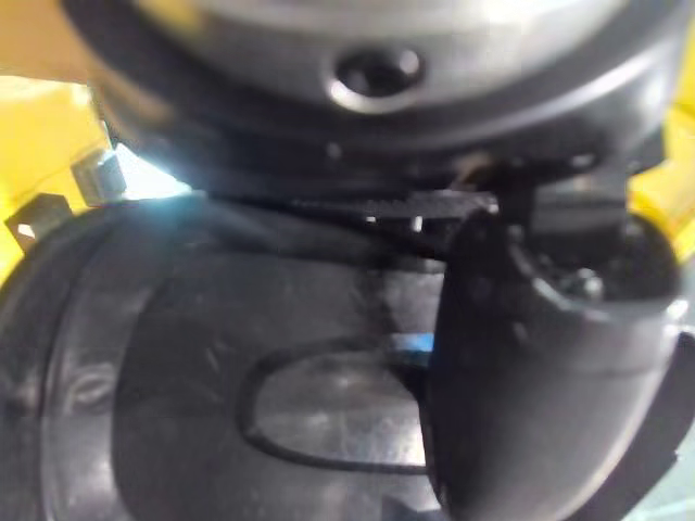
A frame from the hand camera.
Q: How far is pixel <109, 464> from where the picture was taken (cm)?
A: 8.5
Q: Pixel <252, 393> is how far from pixel <109, 464> (cm)?
A: 4.0
Q: Quick one: depth of pixel <475, 102> (cm)?
A: 4.4
Q: Depth estimate for pixel <155, 437>, please. I need it in cm.
A: 8.8
Q: Looking at this photo, what's the depth of pixel <242, 199> (cm)?
A: 9.3
Q: What's the 3D distance pixel <439, 206> to pixel <439, 486> (cm)?
A: 6.7
